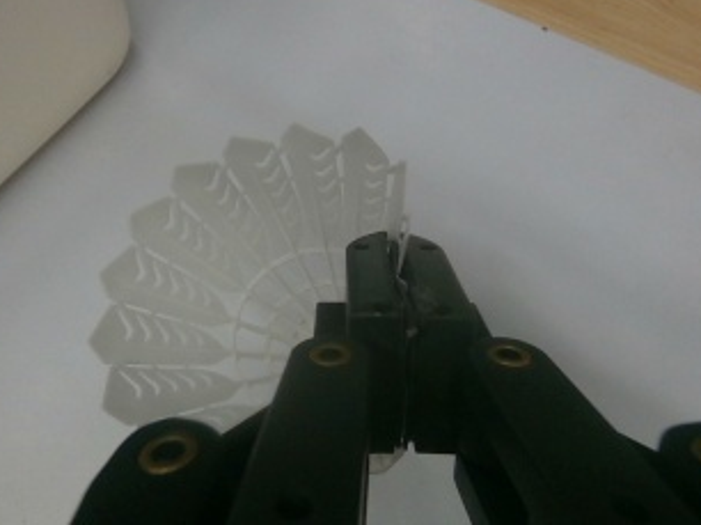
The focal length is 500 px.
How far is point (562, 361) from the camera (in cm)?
17.4
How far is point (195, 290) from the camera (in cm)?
17.6
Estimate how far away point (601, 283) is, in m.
0.185
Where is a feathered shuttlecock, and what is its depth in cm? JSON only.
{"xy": [225, 273], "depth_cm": 17.8}
